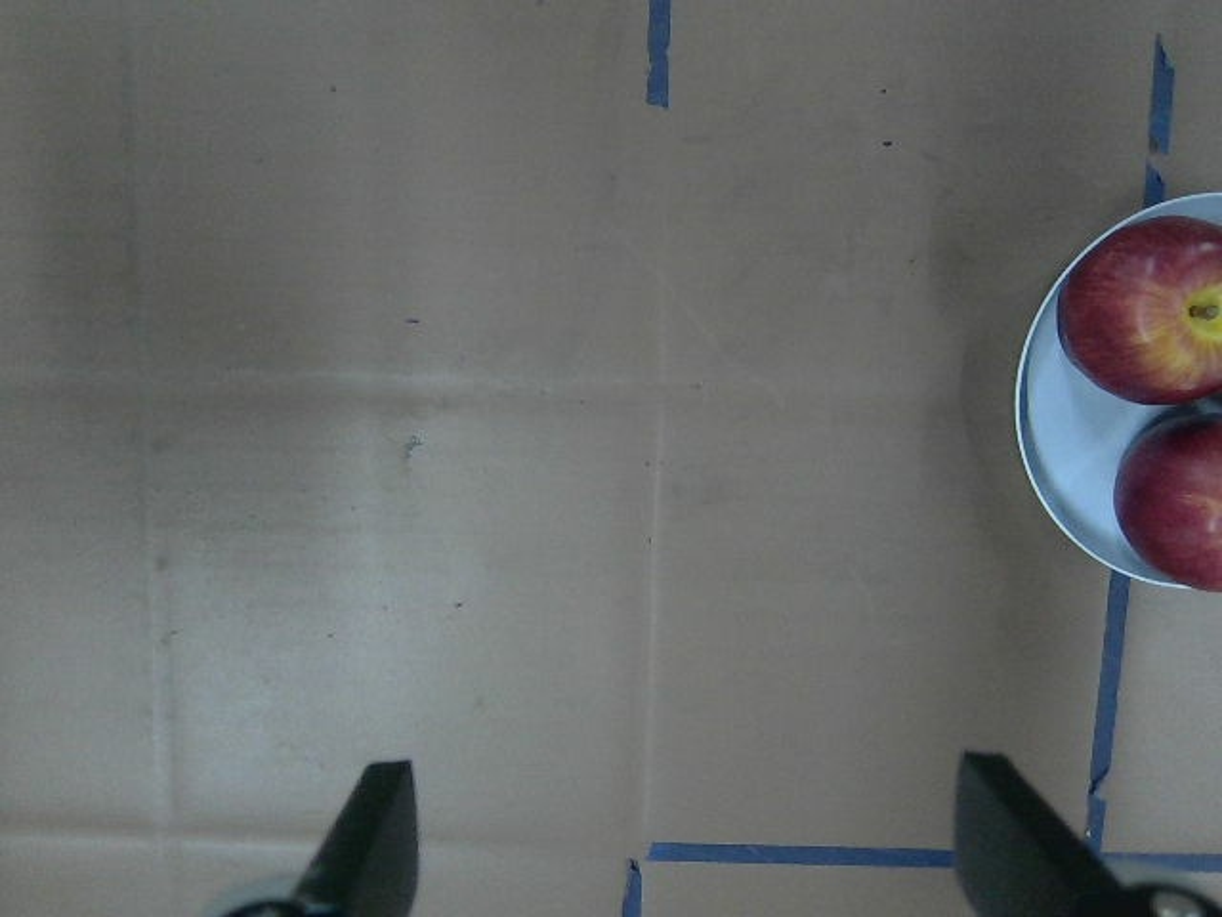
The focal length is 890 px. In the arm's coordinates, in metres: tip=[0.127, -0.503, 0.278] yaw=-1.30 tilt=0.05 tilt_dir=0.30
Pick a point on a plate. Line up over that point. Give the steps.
Plate: pixel (1075, 428)
Spot straight below the gripper: (645, 548)
Gap right in the image ≈ 0.205 m
Gap up in the image ≈ 0.054 m
Image right, in the arm's axes = (cos(yaw), sin(yaw)) = (cos(-1.30), sin(-1.30)) = (0.267, -0.964)
Image up, in the arm's axes = (-sin(yaw), cos(yaw)) = (0.964, 0.267)
Move = gap right × image right + gap up × image up = 0.205 × (0.267, -0.964) + 0.054 × (0.964, 0.267) = (0.107, -0.183) m
Goal = tip + move = (0.127, -0.503) + (0.107, -0.183) = (0.234, -0.686) m
Length of the move = √(0.107² + (-0.183)²) = 0.212 m
Lined up already (within 0.02 m)? 0.212 ≥ 0.02, so no
